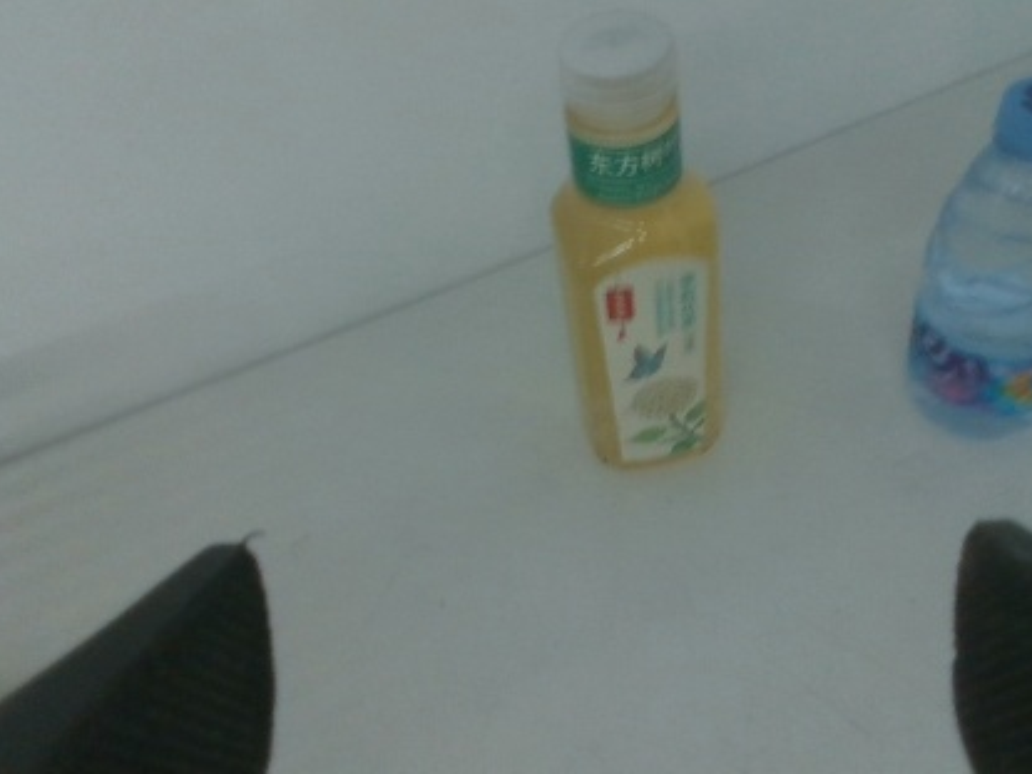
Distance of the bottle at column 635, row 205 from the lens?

It's 400 mm away.

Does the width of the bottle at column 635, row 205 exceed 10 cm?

No

